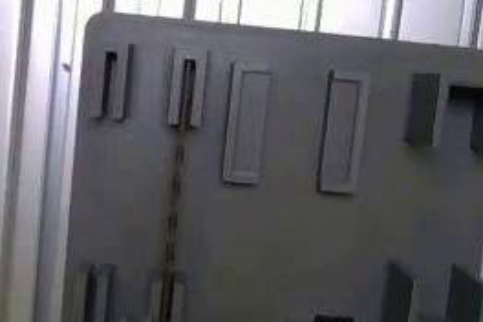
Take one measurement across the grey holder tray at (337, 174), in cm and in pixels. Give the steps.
True size ≈ 20.5 cm
Edge pixels: (69, 222), (479, 261)
Apparent size = sqrt((479 - 69)^2 + (261 - 222)^2) = 412 px
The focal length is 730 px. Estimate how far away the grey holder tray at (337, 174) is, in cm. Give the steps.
Distance = focal length * true size / apparent size = 730 * 20.5 / 412 = 36.3 cm
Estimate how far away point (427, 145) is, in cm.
32.3
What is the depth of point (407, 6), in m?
0.352
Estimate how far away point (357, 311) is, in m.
0.361
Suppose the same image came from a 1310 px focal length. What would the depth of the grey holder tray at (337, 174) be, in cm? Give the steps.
Distance = focal length * true size / apparent size = 1310 * 20.5 / 412 = 65.2 cm
